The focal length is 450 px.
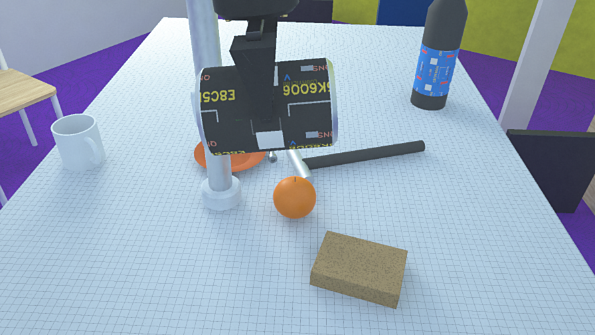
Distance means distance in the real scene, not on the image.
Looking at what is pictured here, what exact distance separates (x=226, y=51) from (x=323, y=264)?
0.912m

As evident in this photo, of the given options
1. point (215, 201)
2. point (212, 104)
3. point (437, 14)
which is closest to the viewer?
point (212, 104)

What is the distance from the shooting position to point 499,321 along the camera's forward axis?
2.055ft

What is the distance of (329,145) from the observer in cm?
37.0

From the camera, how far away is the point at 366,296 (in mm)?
642

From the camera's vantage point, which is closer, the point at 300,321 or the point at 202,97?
the point at 202,97

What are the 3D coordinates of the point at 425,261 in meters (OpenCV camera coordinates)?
(0.204, 0.150, 0.712)

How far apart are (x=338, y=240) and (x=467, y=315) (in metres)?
0.213

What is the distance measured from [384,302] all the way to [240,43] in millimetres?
472

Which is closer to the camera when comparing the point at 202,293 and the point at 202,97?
the point at 202,97

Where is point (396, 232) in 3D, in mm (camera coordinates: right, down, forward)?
(170, 111, 763)

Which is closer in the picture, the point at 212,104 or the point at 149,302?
the point at 212,104

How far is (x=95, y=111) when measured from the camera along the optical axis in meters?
1.063

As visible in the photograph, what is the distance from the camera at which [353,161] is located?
90.8 cm

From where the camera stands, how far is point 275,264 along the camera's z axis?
27.56 inches

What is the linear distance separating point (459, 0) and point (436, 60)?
0.136m

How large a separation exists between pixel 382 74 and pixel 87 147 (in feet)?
2.627

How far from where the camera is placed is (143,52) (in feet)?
4.441

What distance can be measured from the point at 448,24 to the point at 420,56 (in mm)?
103

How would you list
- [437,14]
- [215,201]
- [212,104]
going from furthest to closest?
[437,14]
[215,201]
[212,104]

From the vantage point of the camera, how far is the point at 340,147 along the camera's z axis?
966 mm

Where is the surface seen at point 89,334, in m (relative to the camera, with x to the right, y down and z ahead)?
(-0.277, 0.223, 0.595)

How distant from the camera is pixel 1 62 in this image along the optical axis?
7.282ft
